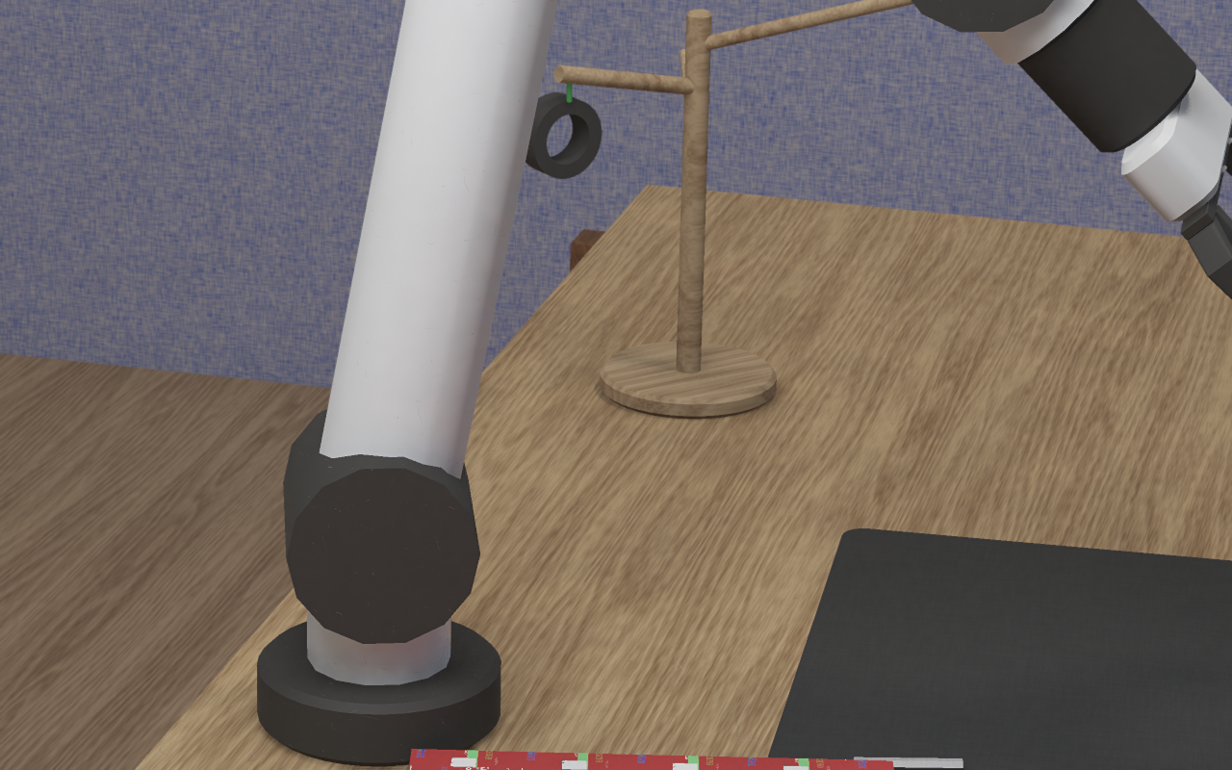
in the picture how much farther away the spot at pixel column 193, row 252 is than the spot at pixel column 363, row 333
approximately 3.25 m
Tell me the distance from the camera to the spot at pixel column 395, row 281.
approximately 1.92 m
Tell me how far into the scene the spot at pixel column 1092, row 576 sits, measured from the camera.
approximately 2.24 m
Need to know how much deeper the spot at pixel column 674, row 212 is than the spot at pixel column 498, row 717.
approximately 0.85 m
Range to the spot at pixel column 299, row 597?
approximately 1.95 m
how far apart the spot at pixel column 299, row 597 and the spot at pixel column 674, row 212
approximately 0.97 m
